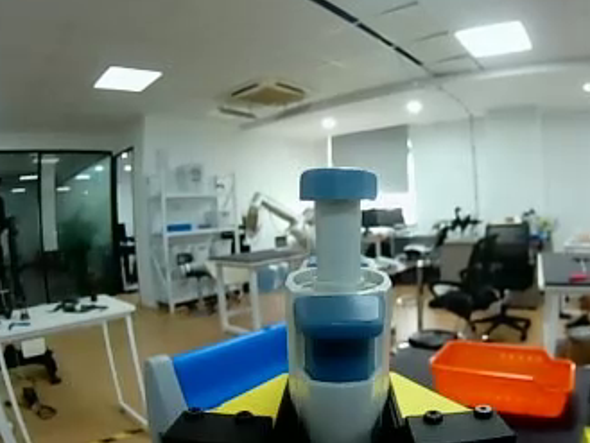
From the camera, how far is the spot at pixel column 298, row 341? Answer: roughly 0.08 meters
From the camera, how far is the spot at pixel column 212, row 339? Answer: roughly 3.41 meters
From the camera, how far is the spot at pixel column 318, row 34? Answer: roughly 2.92 meters
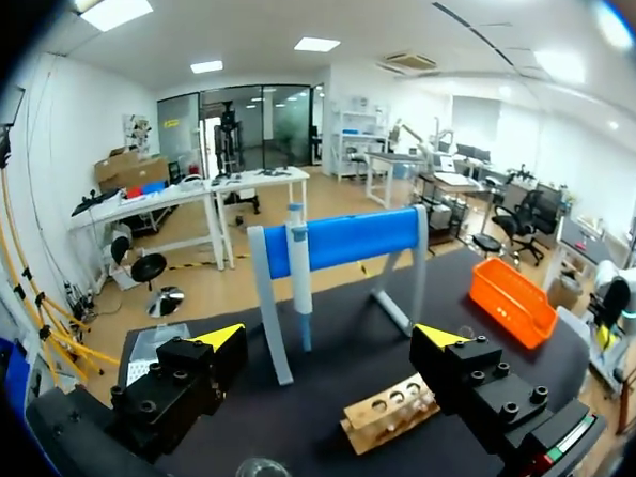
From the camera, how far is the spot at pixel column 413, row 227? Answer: roughly 0.37 meters
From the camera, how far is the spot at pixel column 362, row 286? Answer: roughly 0.60 meters
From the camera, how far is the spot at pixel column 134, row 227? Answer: roughly 2.33 meters
